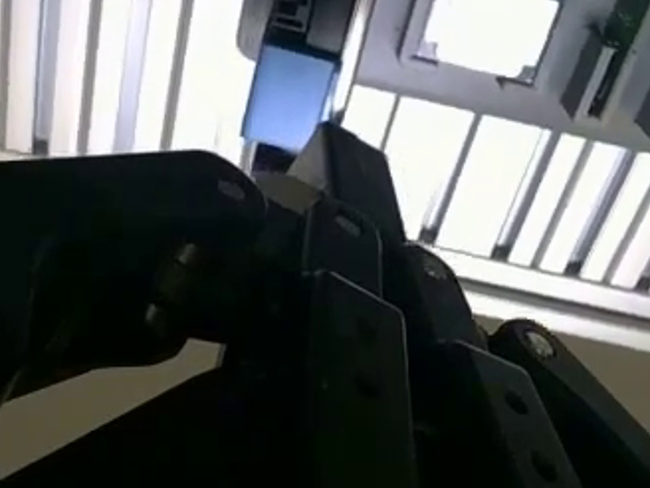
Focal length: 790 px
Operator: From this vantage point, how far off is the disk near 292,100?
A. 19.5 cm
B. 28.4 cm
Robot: A.
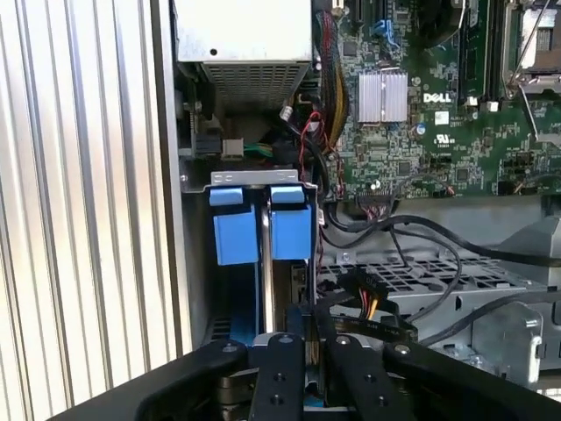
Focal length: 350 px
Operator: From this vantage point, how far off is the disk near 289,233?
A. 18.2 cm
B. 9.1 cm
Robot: A.
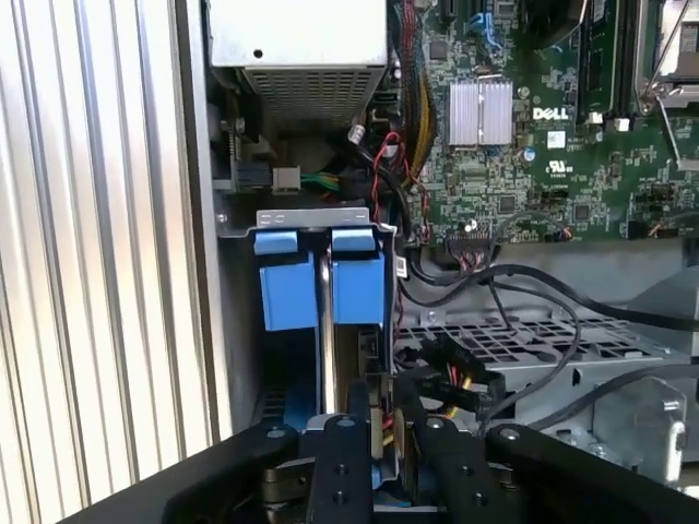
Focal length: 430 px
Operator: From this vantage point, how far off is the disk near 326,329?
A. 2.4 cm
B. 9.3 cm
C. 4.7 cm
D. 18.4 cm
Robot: D.
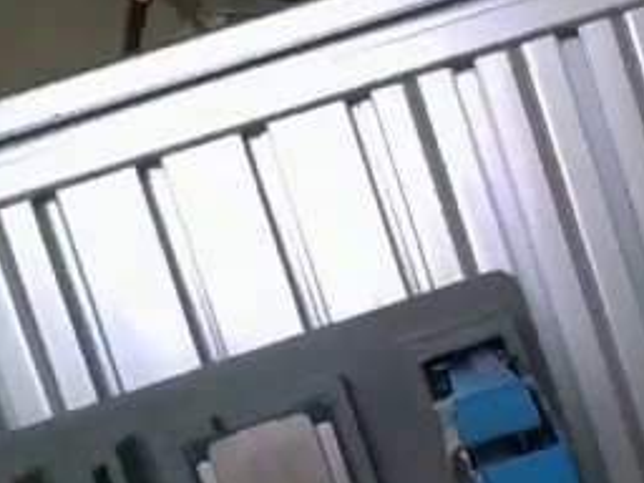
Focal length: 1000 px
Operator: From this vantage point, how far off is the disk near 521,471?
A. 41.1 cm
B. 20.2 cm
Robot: B.
